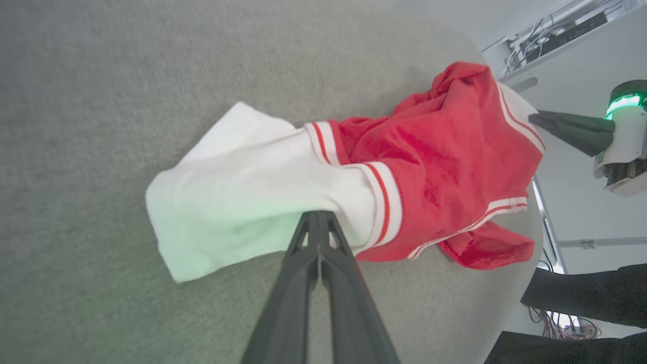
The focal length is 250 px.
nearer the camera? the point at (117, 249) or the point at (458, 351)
The point at (117, 249)

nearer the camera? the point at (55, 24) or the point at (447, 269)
The point at (55, 24)

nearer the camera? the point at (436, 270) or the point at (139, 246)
The point at (139, 246)

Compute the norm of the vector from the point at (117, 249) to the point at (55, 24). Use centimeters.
12.8 cm

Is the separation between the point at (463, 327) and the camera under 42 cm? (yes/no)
Yes

